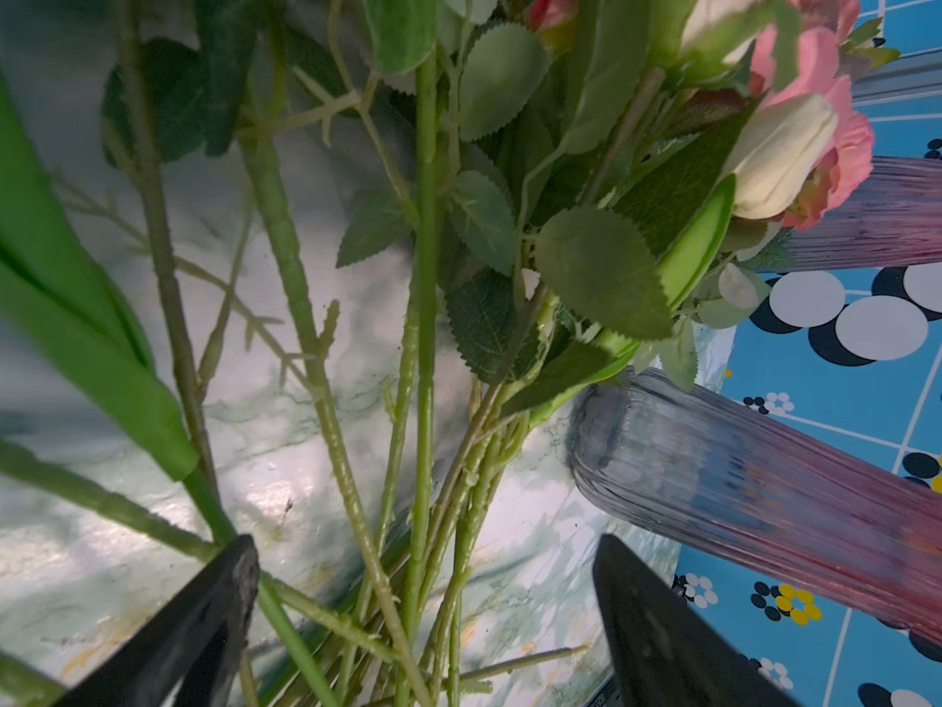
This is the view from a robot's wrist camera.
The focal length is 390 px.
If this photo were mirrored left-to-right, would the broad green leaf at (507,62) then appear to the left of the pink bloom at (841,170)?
no
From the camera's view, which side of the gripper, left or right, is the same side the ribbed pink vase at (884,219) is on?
right
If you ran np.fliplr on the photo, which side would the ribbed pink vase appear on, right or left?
left
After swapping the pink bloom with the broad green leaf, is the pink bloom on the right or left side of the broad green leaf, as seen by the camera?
left
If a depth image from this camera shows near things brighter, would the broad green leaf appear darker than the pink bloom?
no
